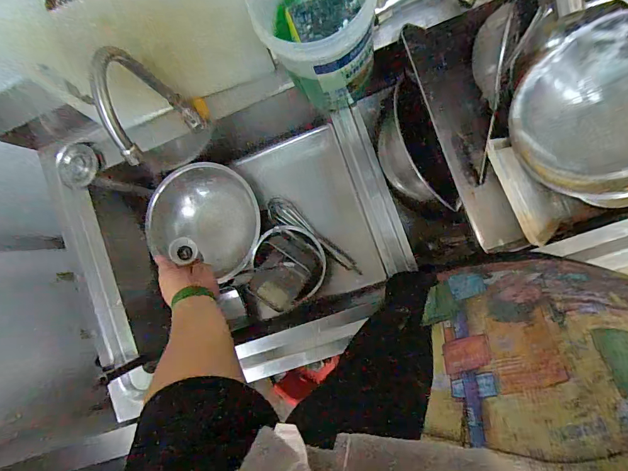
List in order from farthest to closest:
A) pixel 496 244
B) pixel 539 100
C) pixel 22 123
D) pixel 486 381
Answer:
1. pixel 22 123
2. pixel 496 244
3. pixel 539 100
4. pixel 486 381

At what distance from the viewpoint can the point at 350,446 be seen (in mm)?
190

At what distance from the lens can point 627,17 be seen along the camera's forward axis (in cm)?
47.1

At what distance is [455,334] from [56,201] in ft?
2.54

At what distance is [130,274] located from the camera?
80.8 centimetres

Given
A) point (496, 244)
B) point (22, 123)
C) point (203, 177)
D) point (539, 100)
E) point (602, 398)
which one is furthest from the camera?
point (203, 177)

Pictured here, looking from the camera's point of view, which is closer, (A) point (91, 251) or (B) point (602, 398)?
(B) point (602, 398)

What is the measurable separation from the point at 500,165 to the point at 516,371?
17.41 inches

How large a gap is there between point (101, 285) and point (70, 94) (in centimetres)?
34.9

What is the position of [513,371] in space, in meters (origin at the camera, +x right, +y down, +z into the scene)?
(0.129, 0.088, 0.242)

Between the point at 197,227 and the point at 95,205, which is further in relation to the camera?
the point at 197,227

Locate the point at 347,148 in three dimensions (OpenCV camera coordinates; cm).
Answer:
(5.7, -15.1, 65.0)

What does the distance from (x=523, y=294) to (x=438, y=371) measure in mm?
90

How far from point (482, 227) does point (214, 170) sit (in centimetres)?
60.7

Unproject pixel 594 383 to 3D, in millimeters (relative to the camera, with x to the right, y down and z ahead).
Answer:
(153, 80, 204)

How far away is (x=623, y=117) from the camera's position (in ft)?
1.69

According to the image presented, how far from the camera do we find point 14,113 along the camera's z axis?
0.68 meters

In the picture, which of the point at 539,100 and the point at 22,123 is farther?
the point at 22,123

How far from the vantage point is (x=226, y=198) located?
3.070 ft

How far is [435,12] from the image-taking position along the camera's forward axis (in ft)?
2.09

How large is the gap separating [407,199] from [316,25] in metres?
0.30

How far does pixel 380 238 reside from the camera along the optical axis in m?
0.64

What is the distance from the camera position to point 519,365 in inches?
9.58
